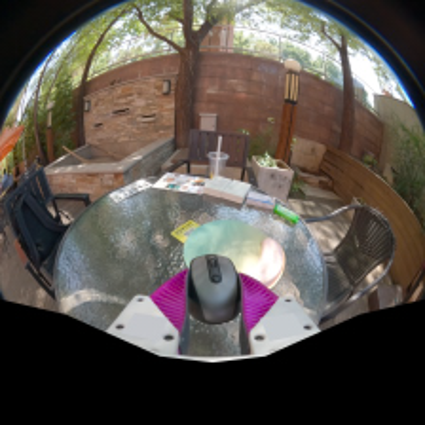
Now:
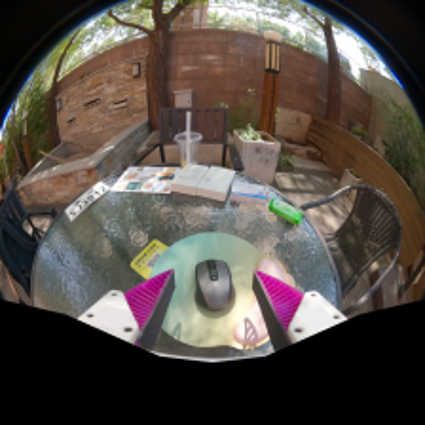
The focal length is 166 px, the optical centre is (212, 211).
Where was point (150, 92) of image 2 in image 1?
[178, 111]
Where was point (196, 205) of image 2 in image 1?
[220, 205]
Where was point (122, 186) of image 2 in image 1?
[162, 185]
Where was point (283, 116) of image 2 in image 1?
[299, 146]
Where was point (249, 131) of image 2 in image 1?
[266, 158]
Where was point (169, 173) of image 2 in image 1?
[201, 181]
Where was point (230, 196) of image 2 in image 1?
[246, 200]
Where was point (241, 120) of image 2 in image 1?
[260, 147]
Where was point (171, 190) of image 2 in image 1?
[203, 192]
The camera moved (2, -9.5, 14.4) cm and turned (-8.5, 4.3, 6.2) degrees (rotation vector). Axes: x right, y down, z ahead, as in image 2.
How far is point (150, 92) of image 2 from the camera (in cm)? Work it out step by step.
Match in image 1: (178, 111)
Lens distortion: too large to triangulate
Depth ≈ 219.7 cm
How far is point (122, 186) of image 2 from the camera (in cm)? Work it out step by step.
Match in image 1: (162, 185)
Lens distortion: too large to triangulate
Depth ≈ 46.4 cm
